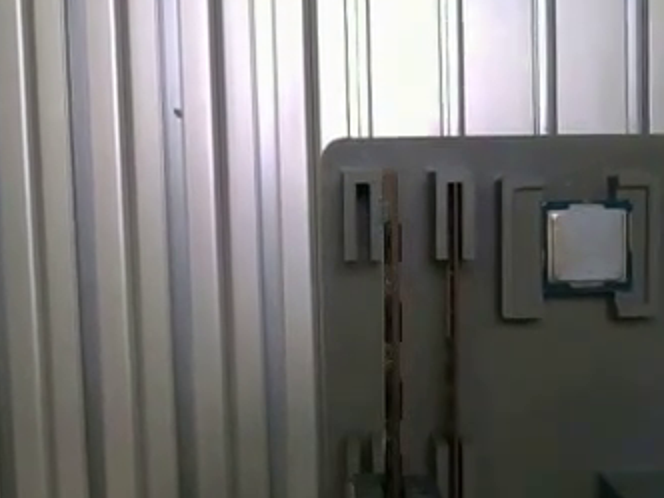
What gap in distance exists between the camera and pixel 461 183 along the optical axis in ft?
1.000

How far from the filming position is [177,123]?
0.334 m

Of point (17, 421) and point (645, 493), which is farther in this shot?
point (17, 421)

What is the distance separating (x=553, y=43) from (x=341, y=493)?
210mm

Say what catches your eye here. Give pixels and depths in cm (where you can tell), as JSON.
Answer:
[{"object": "grey holder", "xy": [573, 427], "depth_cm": 33.3}, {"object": "ram", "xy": [395, 367]}]

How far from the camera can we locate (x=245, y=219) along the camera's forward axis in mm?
336

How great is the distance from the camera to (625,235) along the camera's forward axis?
0.317 m

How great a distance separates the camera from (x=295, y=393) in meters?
0.339

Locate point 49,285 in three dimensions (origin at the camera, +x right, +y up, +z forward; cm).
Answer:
(-12.1, -1.5, 33.8)

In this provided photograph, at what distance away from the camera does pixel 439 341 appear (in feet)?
1.086

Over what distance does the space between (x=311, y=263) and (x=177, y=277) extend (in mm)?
58

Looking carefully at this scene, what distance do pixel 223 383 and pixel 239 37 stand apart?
14.7 cm

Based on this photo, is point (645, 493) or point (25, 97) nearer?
point (645, 493)

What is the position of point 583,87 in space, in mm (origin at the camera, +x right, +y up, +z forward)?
(105, 68, 330)

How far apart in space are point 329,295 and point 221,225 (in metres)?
0.055

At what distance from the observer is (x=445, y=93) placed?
331mm

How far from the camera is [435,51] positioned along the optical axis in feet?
1.086
